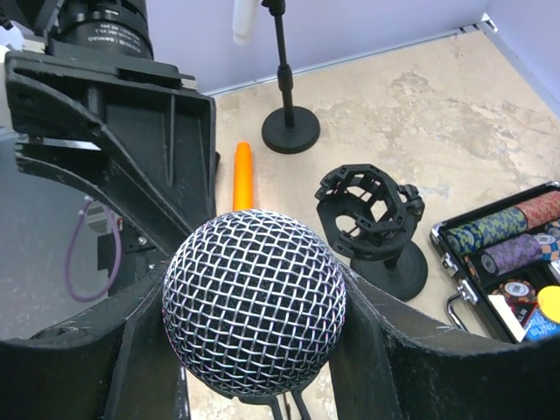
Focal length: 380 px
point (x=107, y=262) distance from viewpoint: 61.5 cm.
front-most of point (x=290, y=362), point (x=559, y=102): Point (x=290, y=362).
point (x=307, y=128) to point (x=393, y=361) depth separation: 64.3 cm.
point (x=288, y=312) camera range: 8.9 cm.
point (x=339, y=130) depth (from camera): 72.2 cm.
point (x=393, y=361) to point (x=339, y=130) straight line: 68.0 cm.
